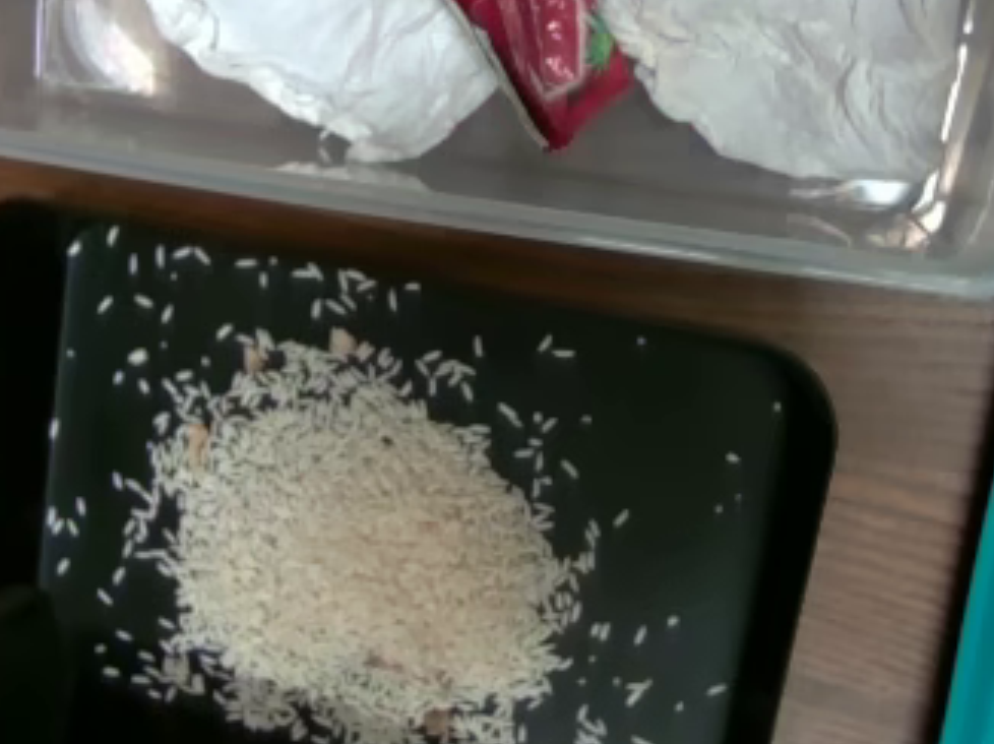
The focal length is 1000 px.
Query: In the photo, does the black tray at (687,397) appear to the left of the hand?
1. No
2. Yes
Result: 1
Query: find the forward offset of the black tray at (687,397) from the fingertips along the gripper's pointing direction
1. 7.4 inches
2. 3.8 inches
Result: 1
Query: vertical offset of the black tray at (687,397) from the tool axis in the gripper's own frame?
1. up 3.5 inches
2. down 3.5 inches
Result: 2
